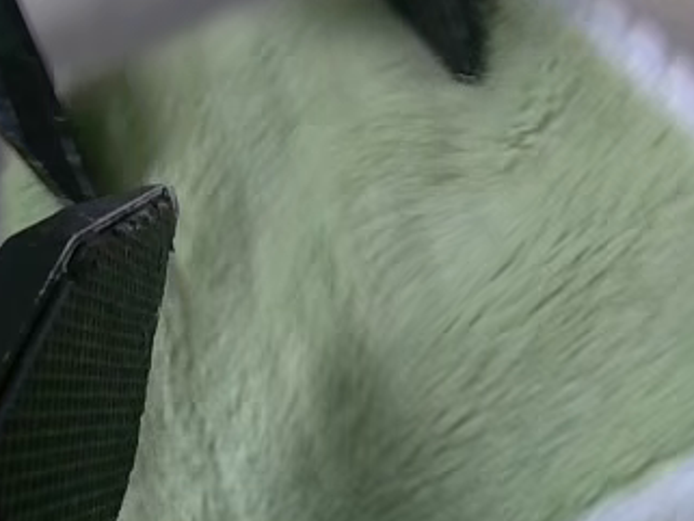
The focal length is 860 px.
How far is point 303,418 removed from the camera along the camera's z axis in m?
0.13

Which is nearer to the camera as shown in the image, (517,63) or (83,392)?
(83,392)

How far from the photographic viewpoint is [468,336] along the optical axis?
13.2cm

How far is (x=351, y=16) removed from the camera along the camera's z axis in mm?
177

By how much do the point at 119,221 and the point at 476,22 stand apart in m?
0.08

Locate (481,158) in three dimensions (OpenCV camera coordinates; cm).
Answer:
(2.4, -1.8, 15.2)

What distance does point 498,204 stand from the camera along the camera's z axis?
145 mm

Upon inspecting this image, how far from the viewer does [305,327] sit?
139 mm

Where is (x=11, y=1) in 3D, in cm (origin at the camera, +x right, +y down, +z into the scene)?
(-5.5, -4.3, 13.8)

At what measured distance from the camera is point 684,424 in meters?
0.12

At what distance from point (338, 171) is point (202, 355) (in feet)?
0.13

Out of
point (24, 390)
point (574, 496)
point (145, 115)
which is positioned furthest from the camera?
point (145, 115)

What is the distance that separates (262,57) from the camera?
0.18m

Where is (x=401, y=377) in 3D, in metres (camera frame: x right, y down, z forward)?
(0.008, 0.017, 0.131)

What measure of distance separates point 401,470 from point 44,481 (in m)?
0.07

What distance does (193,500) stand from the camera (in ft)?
0.42

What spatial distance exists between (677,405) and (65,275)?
86 mm

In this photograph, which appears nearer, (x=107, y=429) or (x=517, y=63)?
(x=107, y=429)

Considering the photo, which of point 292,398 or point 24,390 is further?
point 292,398

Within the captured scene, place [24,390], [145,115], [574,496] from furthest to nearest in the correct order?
[145,115] > [574,496] > [24,390]

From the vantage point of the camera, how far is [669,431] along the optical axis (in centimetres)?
11.9

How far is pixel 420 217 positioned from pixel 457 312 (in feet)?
0.07
